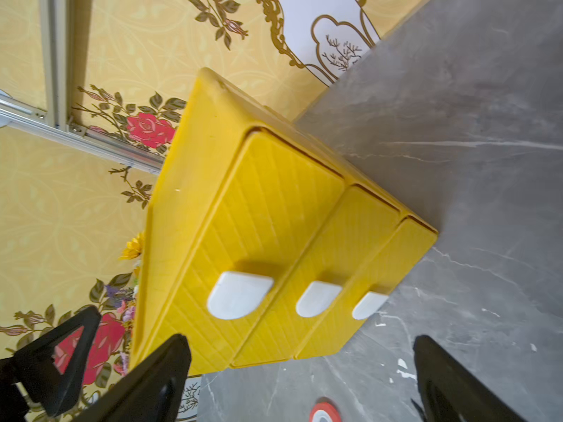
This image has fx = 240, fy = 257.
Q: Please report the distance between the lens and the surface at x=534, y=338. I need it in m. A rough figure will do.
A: 0.16 metres.
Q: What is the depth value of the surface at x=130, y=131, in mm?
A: 624 millimetres.
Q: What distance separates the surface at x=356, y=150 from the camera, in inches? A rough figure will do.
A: 14 inches.
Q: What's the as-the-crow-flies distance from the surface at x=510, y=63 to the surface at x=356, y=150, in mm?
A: 181 millimetres.
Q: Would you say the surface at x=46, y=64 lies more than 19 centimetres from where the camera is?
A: Yep.
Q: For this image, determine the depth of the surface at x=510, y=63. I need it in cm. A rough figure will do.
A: 22 centimetres.
